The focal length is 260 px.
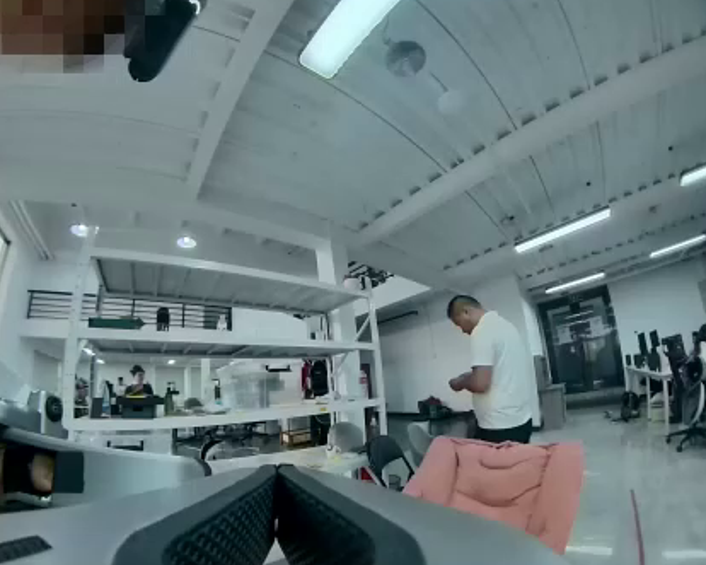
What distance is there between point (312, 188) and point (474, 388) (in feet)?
6.886

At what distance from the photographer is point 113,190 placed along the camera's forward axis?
1.504 metres

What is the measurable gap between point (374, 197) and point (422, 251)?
1.543 metres

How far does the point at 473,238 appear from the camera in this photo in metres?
3.763

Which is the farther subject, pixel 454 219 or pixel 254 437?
pixel 254 437

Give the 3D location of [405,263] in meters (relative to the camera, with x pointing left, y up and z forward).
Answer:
(-0.757, 0.278, 3.937)

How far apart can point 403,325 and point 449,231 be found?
2.978m

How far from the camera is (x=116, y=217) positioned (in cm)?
341.5

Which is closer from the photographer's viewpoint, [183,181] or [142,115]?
[142,115]

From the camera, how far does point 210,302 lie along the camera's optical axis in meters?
1.860

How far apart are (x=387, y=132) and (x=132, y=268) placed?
203.7 centimetres

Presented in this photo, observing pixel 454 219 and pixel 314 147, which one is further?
pixel 454 219

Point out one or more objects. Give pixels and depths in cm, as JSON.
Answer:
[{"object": "chair", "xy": [500, 480], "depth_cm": 77.8}]

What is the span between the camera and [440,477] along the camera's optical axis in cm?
91.3

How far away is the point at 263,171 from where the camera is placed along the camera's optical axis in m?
2.125

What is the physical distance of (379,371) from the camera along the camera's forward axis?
6.462ft

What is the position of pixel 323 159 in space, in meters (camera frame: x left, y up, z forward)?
(0.211, 1.039, 2.166)

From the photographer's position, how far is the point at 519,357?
51.41 inches
